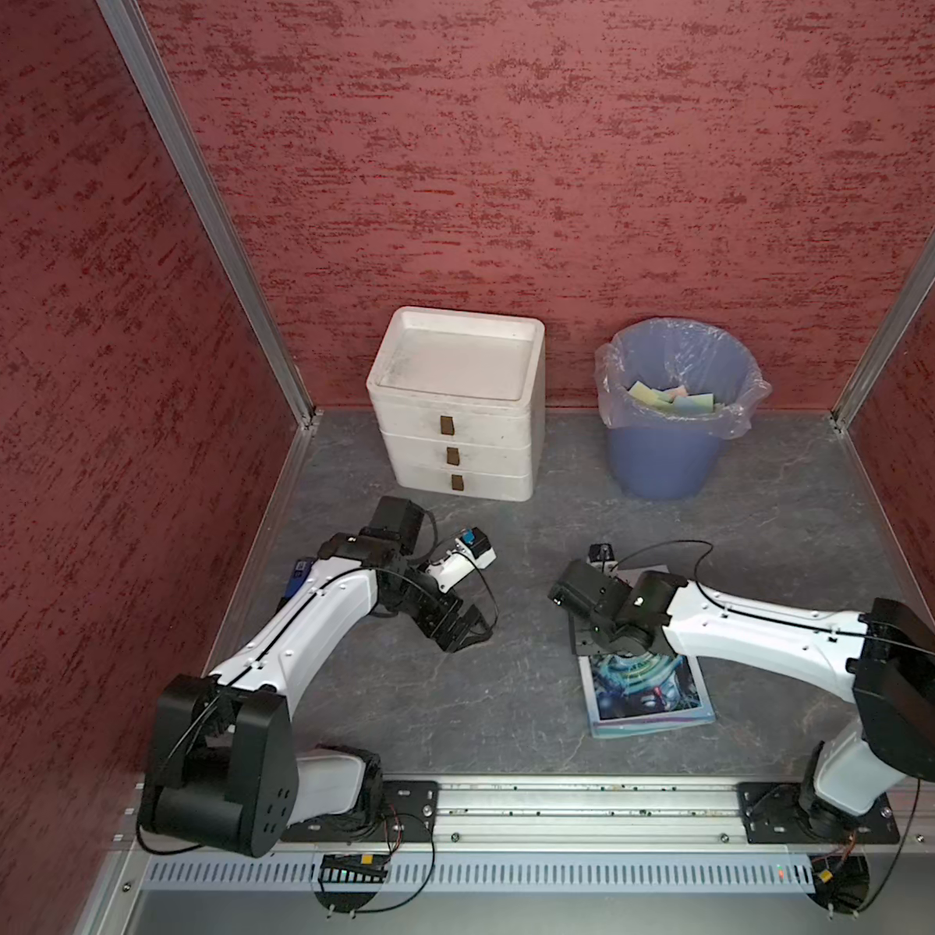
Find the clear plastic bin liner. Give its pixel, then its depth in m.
(663, 373), 1.063 m
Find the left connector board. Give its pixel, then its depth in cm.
(334, 868), 73.6 cm
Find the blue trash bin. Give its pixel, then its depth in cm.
(664, 456), 98.3 cm
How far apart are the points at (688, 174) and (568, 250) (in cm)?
22.3
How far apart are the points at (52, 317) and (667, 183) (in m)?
0.829
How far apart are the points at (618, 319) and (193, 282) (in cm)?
72.0
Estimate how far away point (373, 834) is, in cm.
73.2
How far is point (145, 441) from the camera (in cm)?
77.9
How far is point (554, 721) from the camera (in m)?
0.831
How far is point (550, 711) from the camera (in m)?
0.845
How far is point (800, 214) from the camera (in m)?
0.927
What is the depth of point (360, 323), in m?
1.093
